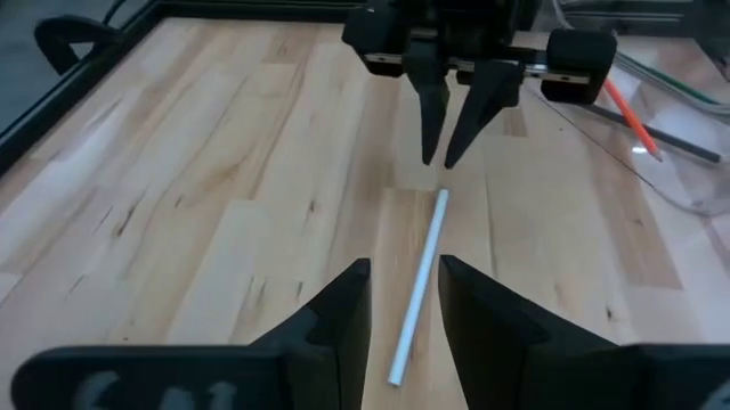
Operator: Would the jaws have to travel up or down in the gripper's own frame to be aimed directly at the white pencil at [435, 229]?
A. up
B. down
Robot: B.
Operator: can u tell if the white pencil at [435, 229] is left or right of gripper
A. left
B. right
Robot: B.
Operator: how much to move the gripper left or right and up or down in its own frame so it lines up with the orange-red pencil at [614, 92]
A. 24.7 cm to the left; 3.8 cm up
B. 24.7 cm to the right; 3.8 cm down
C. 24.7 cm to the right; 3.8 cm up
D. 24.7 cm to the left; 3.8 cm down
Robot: C.
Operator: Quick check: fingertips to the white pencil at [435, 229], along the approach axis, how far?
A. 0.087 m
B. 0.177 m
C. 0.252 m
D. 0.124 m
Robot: B.
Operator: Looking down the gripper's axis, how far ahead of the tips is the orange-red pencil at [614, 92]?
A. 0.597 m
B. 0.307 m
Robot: B.
